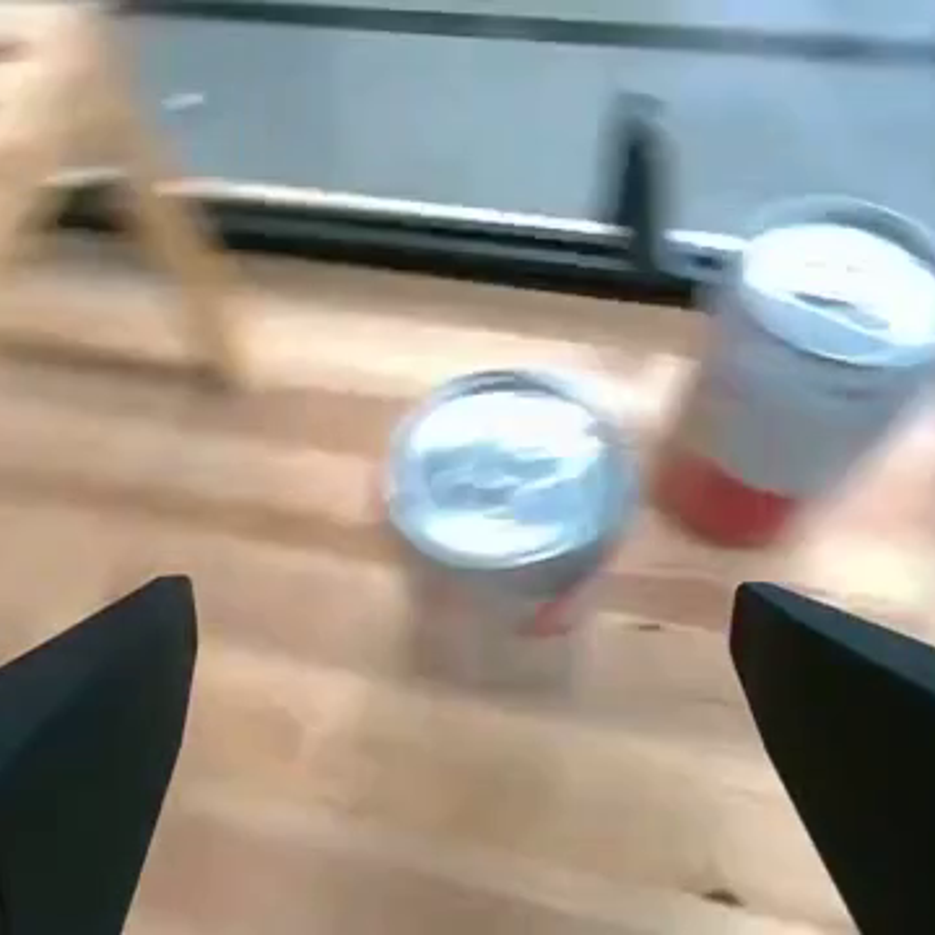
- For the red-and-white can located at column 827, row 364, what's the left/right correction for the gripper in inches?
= 3.9 to the right
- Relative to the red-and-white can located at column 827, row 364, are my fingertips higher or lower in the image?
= lower
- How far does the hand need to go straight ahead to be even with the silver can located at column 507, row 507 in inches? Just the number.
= 3.6
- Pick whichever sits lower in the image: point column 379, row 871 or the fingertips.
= point column 379, row 871
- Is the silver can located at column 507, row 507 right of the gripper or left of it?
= right
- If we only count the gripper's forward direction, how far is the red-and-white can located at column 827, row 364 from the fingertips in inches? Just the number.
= 4.6
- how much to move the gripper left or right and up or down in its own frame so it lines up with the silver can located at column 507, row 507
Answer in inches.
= 0.5 to the right, 1.0 down
